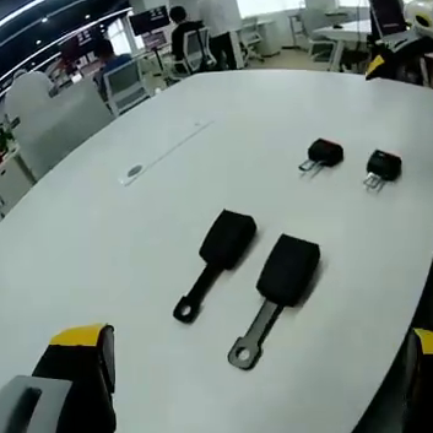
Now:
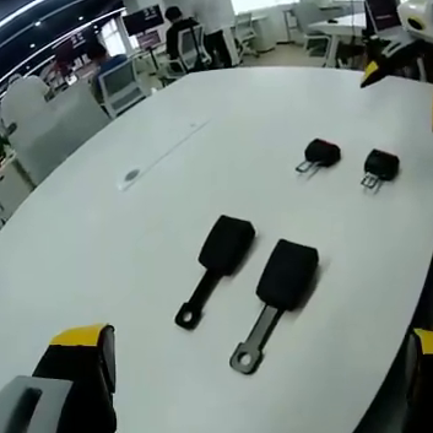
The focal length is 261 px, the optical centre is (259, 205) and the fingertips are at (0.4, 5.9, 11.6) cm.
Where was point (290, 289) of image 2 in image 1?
[290, 284]
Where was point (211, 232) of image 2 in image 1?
[213, 226]
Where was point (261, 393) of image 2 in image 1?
[259, 390]
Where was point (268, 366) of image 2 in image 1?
[266, 361]
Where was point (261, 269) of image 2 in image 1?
[262, 264]
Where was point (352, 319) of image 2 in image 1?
[353, 315]
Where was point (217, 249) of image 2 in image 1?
[218, 244]
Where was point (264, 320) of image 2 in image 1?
[263, 315]
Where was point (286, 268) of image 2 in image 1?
[287, 263]
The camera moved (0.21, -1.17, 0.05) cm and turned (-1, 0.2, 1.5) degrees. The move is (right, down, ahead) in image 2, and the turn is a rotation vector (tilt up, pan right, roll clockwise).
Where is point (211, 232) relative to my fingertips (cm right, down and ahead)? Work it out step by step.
Match in image 1: (213, 226)
Lens distortion: small
With the camera's turn undone = (213, 226) rotated by (1, -0.2, -1.5) degrees = (213, 223)
Shift in y = 223 - 232 = -9 px, too small to triangulate
Depth: about 32.9 cm
Right of the camera = (x - centre x) * depth / focal length = (211 - 259) * 32.9 / 261 = -6.1 cm
Down from the camera = (y - centre y) * depth / focal length = (232 - 205) * 32.9 / 261 = 3.4 cm
From the fingertips = (right, down, depth) - fingertips = (-6.1, 3.4, 32.9) - (0.4, 5.9, 11.6) = (-6.5, -2.5, 21.3) cm
Between the fingers? no
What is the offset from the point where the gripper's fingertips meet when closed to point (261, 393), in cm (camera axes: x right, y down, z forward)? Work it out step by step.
Match in image 1: (259, 390)
Lens distortion: too large to triangulate
Depth: about 20.7 cm
Right of the camera: about 0.3 cm
Down from the camera: about 18.3 cm
From the fingertips = (right, down, depth) - fingertips = (0.3, 18.3, 20.7) - (0.4, 5.9, 11.6) = (-0.1, 12.4, 9.1) cm
Between the fingers? no
